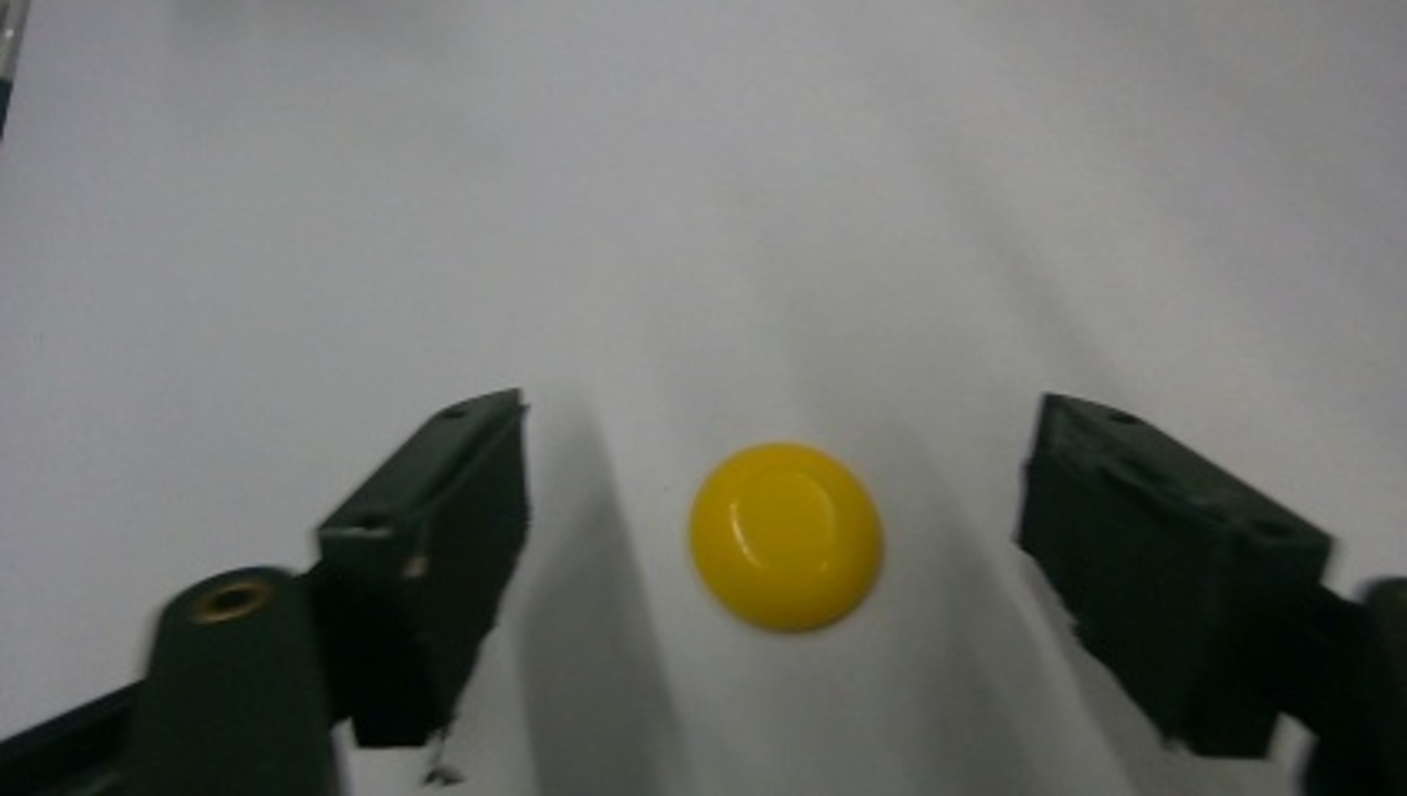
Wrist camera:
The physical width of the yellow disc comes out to 2.9 centimetres.
